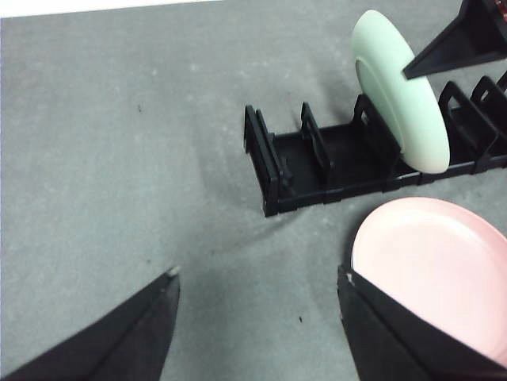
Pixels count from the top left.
Relative to the green plate located at [400, 95], tell me if the rack located at [317, 170] is right or left in the image. Format: JSON
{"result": "left"}
Direction check: does moving the pink plate located at [436, 254] to the rack located at [317, 170] mean going left or right in the image? Format: JSON
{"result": "left"}
Answer down or up: on screen, which way is the green plate located at [400, 95] from the rack located at [317, 170]? Format: JSON
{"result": "up"}
The rack located at [317, 170] doesn't move. Which direction in the frame, up or down, does the pink plate located at [436, 254] have to travel to reach it? Format: JSON
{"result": "up"}
